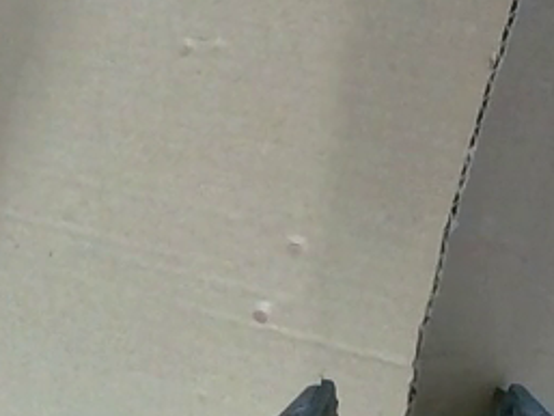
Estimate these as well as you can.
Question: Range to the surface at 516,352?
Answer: The surface at 516,352 sits about 14.1 cm away.

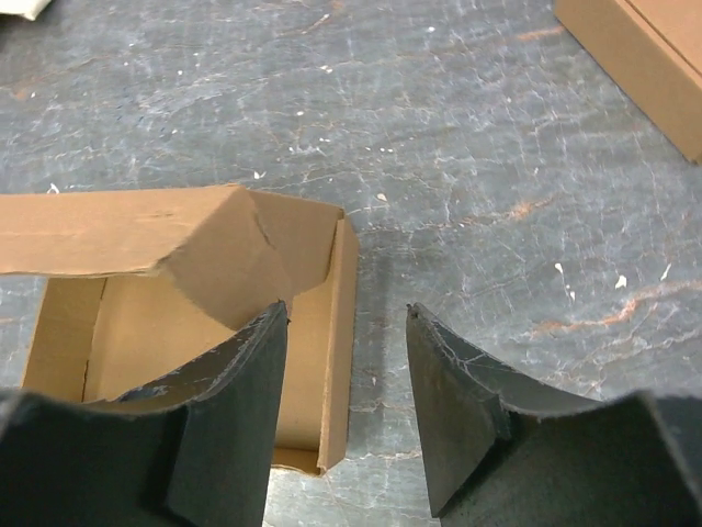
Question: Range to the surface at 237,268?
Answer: The surface at 237,268 sits about 15.4 cm away.

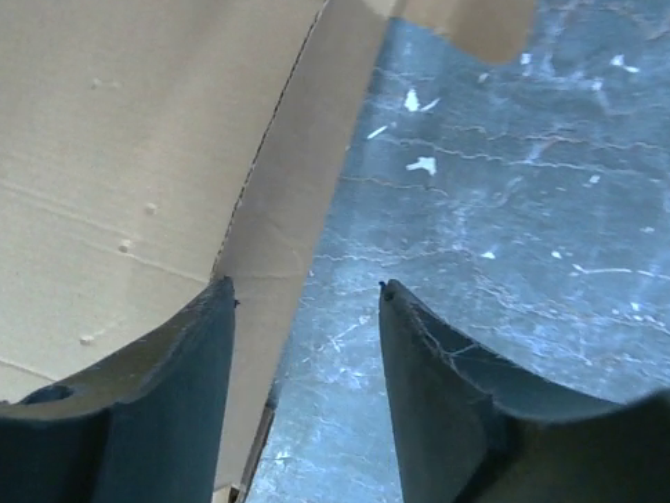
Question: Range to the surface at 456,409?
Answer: The surface at 456,409 sits about 7.5 cm away.

